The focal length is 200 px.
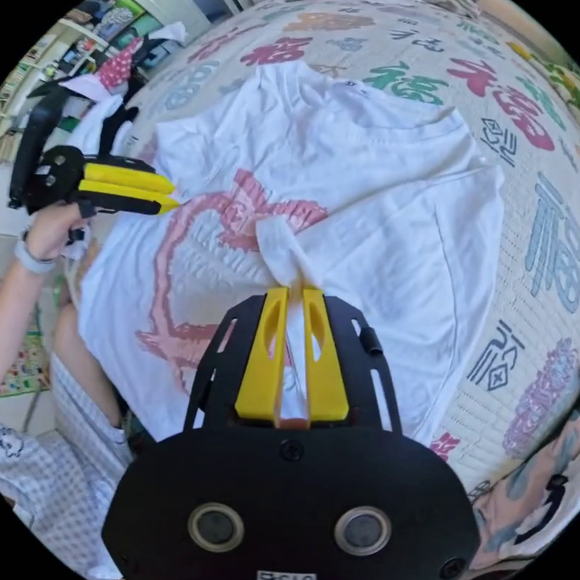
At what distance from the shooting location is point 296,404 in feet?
0.511

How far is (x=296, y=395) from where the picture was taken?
0.156 metres

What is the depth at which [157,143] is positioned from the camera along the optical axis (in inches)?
8.96

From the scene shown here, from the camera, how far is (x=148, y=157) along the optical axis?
23.5 cm

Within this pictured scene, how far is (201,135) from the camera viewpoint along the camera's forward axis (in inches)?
7.93

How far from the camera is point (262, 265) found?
0.172m
